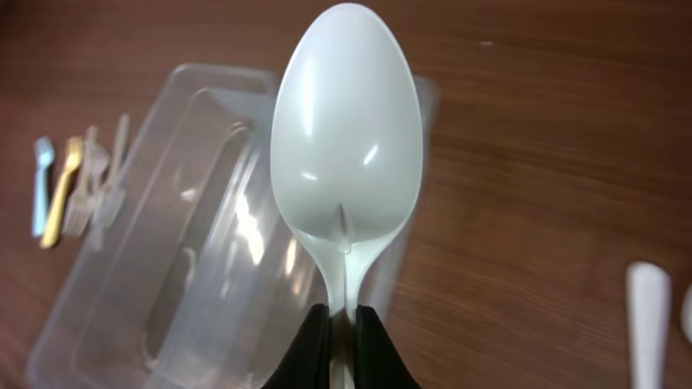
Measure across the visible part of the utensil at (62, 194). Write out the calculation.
Physical size ≈ 16.0 cm
Edges: (49, 246), (78, 137)
Apparent size = √((78 - 49)² + (246 - 137)²) = 113 px
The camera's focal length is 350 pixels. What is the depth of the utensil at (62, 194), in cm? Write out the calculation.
Distance = focal length × physical size / apparent size = 350 × 16.0 / 113 = 49.6 cm
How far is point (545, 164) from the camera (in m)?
0.317
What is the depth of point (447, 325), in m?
0.297
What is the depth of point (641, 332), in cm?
25.8
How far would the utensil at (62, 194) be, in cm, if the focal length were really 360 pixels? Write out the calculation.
Distance = focal length × physical size / apparent size = 360 × 16.0 / 113 = 51.0 cm
